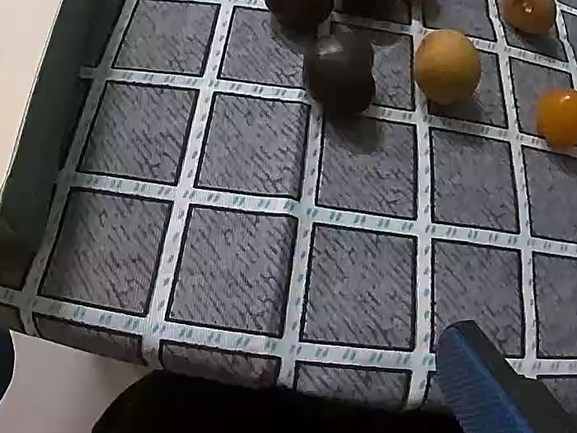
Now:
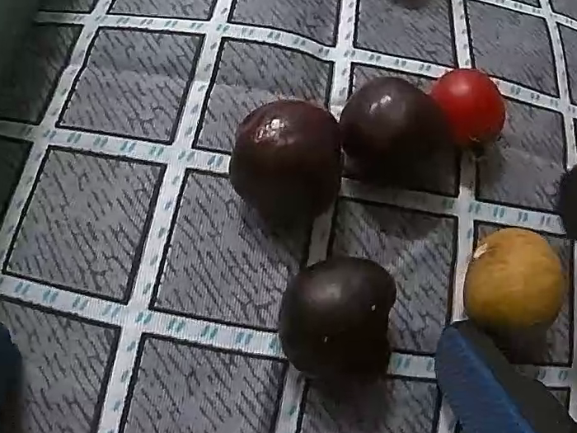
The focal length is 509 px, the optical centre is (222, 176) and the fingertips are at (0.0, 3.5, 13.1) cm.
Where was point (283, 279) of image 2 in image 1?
[302, 60]
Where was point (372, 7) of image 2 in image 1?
out of view
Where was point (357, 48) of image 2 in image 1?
out of view
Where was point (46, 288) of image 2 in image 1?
[144, 73]
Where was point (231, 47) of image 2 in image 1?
out of view
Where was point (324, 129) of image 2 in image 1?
out of view
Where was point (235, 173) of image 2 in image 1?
[266, 2]
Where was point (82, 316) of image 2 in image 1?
[171, 85]
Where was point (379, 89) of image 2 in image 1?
out of view
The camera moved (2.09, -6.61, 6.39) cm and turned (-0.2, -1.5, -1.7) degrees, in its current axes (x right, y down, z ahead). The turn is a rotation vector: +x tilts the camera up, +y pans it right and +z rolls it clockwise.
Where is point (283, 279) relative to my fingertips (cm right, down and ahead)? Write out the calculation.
In image 1: (302, 60)
Lens distortion: small
Without the rotation = (302, 60) rotated by (0.2, 1.5, 1.7) degrees = (319, 60)
Shift in y = 60 - 279 = -219 px
Pixels from centre = 60 - 176 = -116 px
Depth = (focal length · move down - pixels from centre · move ahead) / shift = (509 · (-6.61) - (-116) · 6.39) / (-219) = (-3364.49 - (-741.24)) / (-219) = -2623.25 / (-219) = 12.0 cm
Right of the camera = (x - centre x) · depth / focal length = (283 - 222) · 12.0 / 509 = 1.4 cm
Down from the camera = (y - centre y) · depth / focal length = (279 - 176) · 12.0 / 509 = 2.4 cm
From the fingertips = (right, down, depth) - fingertips = (1.4, 2.4, 12.0) - (0.0, 3.5, 13.1) = (1.4, -1.1, -1.1) cm
Between the fingers? maybe
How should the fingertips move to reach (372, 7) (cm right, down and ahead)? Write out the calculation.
In image 1: out of view, so can't triangulate
Estimated depth ≈ 15.6 cm
Right of the camera ≈ 4.9 cm
Down from the camera ≈ -5.6 cm
From the fingertips = (right, down, depth) - fingertips = (4.9, -5.6, 15.6) - (0.0, 3.5, 13.1) = (4.9, -9.1, 2.5) cm
Between the fingers? no
